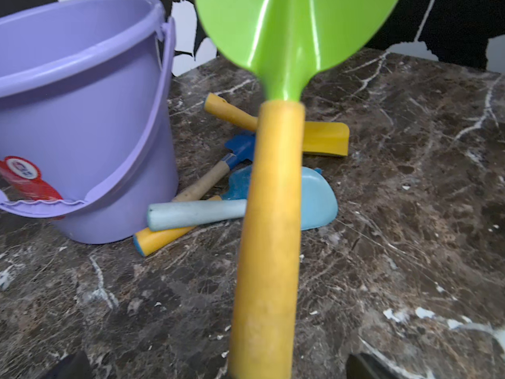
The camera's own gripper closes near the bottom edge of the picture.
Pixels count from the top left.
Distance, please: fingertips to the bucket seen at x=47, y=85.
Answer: 0.176 m.
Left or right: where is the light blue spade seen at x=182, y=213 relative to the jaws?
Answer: Left.
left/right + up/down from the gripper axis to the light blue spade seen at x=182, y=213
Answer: Left by 0.034 m and down by 0.029 m.
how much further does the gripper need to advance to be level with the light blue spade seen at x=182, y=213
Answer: 0.170 m.
